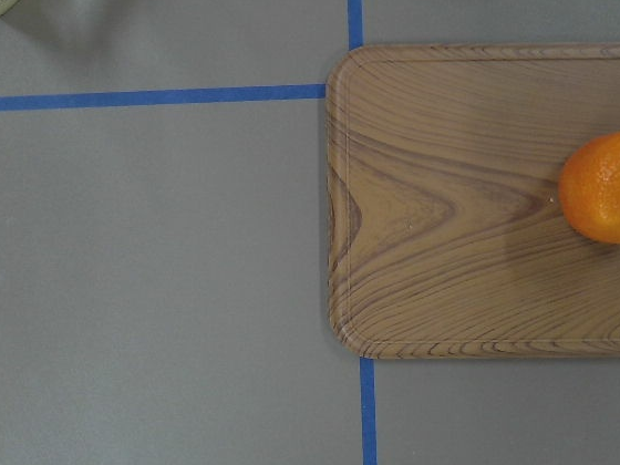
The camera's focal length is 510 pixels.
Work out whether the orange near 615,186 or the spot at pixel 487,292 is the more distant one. spot at pixel 487,292
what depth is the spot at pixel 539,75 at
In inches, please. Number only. 14.0
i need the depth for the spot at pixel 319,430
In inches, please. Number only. 14.3
